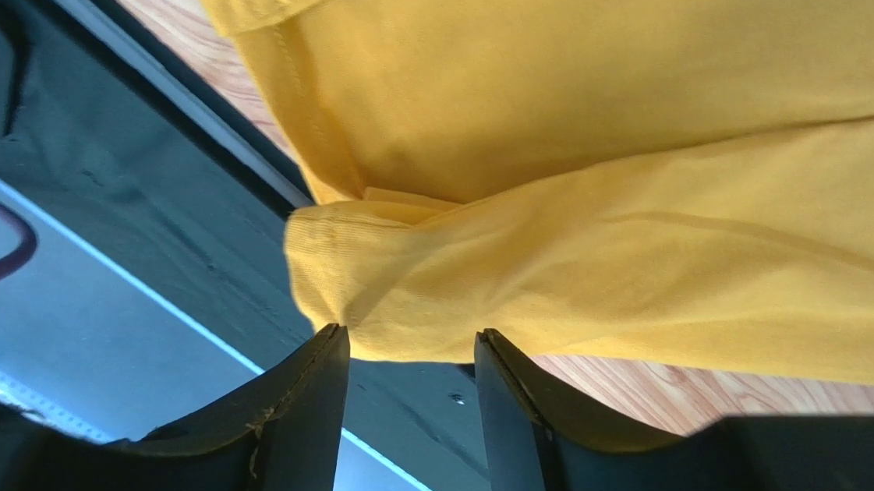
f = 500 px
- fingertip approach distance the yellow cloth at [609, 169]: 3.6 cm
- the yellow cloth at [609, 169] sideways correction: 5.9 cm to the right
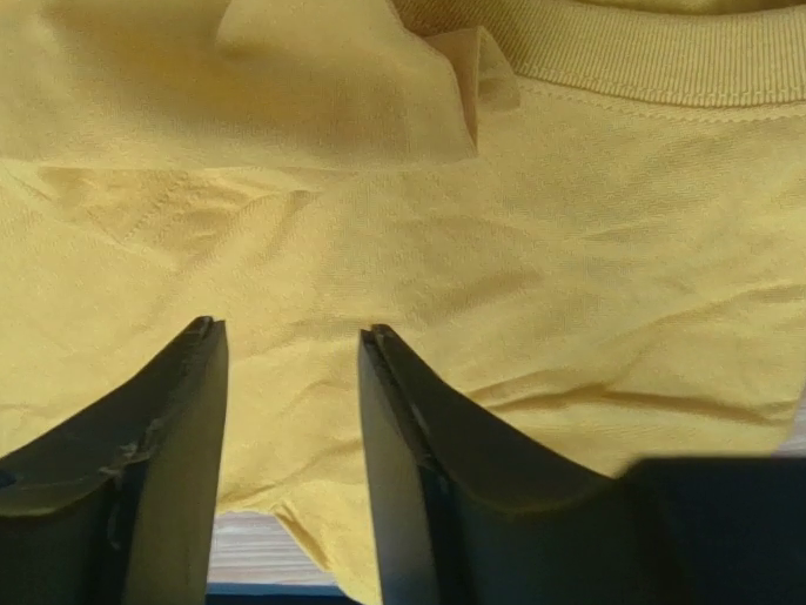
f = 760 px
- fingertip approach distance the yellow t-shirt at [26, 89]: 8.5 cm
- the yellow t-shirt at [26, 89] sideways correction: 7.3 cm to the left
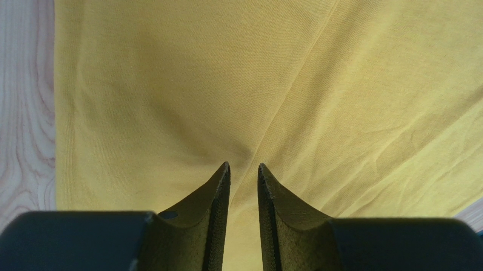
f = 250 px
- fingertip approach distance the yellow cloth at [322, 87]: 3.0 cm
- the yellow cloth at [322, 87] sideways correction: 4.4 cm to the right
